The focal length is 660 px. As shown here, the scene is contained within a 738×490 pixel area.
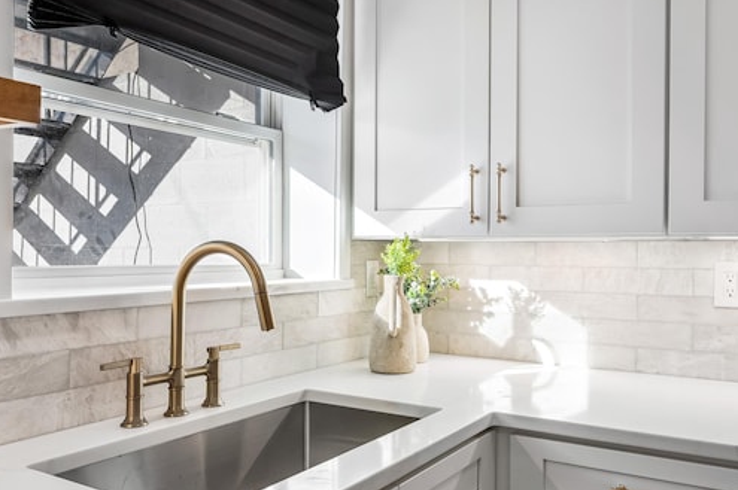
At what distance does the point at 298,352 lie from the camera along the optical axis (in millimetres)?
1961

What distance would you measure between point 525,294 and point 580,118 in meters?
0.66

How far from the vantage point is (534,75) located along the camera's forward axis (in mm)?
1788

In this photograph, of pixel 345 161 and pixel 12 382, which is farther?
pixel 345 161

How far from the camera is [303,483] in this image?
106cm

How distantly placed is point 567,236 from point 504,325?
562mm

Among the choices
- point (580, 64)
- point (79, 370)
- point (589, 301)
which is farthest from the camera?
point (589, 301)

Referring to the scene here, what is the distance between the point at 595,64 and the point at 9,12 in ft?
4.35

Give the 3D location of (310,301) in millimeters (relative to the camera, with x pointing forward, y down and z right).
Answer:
(2006, 172, -174)

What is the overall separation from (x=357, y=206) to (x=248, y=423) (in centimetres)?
80

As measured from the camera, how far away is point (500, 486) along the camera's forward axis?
1.50 m

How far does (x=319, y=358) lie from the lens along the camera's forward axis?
80.1 inches

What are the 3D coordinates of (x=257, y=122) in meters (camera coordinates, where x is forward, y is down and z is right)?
(2.14, -0.39, -0.35)

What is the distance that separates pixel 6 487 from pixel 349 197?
1309mm

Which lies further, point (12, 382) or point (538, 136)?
point (538, 136)

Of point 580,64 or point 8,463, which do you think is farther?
point 580,64

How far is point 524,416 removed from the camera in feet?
4.75

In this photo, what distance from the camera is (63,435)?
133 centimetres

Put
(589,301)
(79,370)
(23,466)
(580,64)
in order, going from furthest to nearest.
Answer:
1. (589,301)
2. (580,64)
3. (79,370)
4. (23,466)

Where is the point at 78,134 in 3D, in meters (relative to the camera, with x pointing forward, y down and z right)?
(1.63, -0.26, -0.69)

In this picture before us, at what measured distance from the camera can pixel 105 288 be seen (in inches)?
64.3

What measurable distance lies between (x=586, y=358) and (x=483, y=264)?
1.52 ft

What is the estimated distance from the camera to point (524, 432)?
1479 mm
